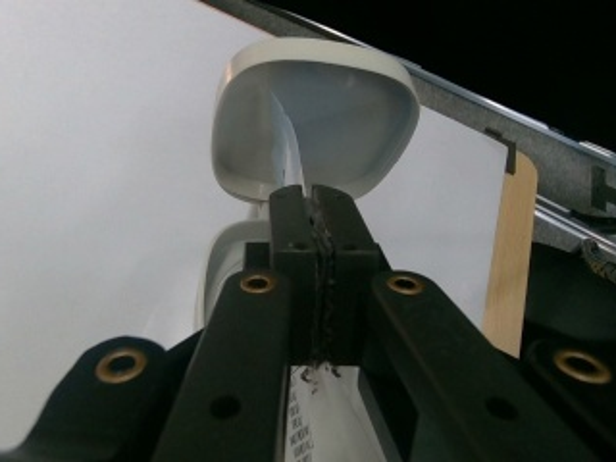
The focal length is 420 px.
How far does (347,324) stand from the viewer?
0.092m

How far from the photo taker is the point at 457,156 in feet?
1.315

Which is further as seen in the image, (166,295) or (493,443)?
(166,295)

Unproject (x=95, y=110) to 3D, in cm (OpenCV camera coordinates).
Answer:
(-16.7, -9.5, 31.6)

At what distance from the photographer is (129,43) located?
0.362 meters

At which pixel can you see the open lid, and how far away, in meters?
[314, 116], 0.157 meters

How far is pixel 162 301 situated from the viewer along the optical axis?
10.20 inches

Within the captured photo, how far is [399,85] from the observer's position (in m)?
0.143

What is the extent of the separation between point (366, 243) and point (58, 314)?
0.728 feet

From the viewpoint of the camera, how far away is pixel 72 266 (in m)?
0.254

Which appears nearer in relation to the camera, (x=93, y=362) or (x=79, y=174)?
(x=93, y=362)

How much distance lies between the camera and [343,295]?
91mm

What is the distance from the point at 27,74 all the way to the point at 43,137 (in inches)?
2.70

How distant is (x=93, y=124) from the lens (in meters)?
0.310

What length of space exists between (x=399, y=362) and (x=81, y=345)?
22.6 centimetres

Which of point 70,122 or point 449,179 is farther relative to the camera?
point 449,179

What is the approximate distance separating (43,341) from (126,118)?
17.8cm

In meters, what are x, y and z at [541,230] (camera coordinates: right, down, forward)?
(0.758, -0.003, 1.409)
